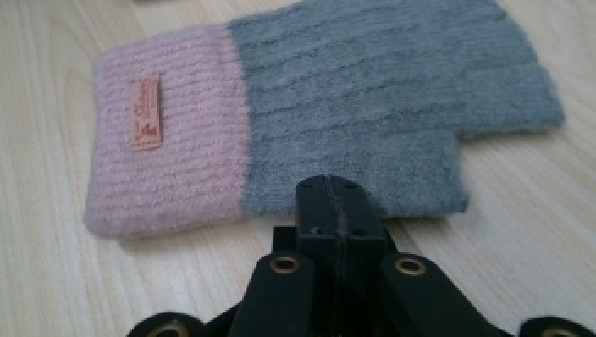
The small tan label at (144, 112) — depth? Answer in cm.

13 cm

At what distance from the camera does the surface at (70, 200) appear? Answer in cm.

14 cm

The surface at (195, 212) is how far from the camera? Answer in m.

0.12 m

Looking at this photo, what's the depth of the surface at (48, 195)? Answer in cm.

14 cm

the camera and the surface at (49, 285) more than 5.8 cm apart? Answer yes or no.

yes

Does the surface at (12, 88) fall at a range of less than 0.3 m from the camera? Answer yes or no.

yes

